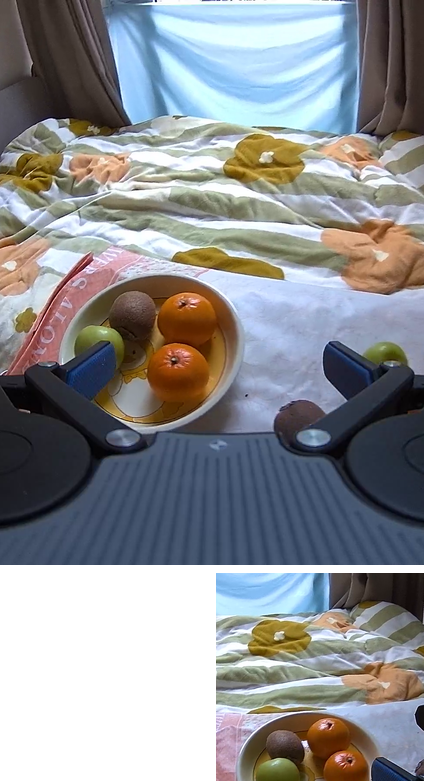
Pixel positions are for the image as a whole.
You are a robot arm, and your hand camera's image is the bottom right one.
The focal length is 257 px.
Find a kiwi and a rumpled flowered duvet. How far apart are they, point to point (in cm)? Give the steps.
Kiwi: pixel (285, 746), depth ~ 34.1 cm
Rumpled flowered duvet: pixel (238, 660), depth ~ 98.0 cm
Offset across the image ~ 29.4 cm
Depth offset = 98.0 - 34.1 = 63.9 cm
Straight-line distance = sqrt(offset across the image**2 + depth offset**2) = sqrt(29.4**2 + 63.9**2) = 70.3 cm
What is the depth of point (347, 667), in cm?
89.6
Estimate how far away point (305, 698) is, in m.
0.780
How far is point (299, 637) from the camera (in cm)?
100.4
